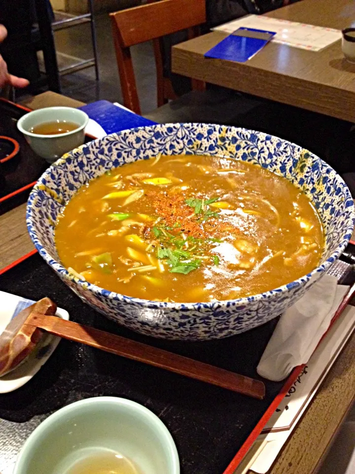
How far does the blue menu card at 240,45 sit from the spot at pixel 180,133? Give it in centimetres. -> Close to 42.9 cm.
Order the pale green teacup at 55,140 and the blue menu card at 240,45 by distance to the camera: which is closest? -> The closer one is the pale green teacup.
I need the actual distance from the paper on table at 287,31 to the pale green teacup at 55,140, not the on-screen one. Give it in centimetres. -> I get 59.2 cm.
what is distance between the spot at pixel 335,367 and the spot at pixel 71,177
Give it in centimetres. -> Approximately 34.5 cm.
